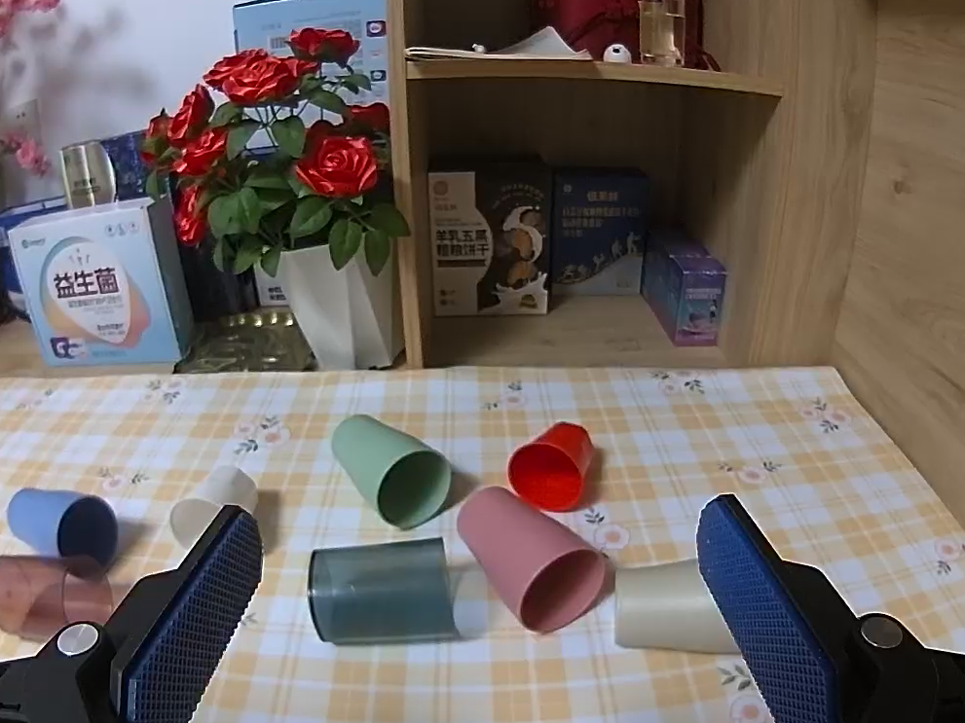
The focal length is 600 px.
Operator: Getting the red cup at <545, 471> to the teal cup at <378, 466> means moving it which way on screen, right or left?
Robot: Left
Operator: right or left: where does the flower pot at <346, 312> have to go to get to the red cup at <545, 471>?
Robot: Right
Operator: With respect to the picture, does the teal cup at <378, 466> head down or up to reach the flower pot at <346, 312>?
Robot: Up
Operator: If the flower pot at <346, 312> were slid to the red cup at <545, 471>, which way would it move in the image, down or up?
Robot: Down
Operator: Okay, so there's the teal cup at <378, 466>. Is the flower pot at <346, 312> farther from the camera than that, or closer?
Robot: Farther
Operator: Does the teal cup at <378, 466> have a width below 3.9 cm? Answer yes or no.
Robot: No
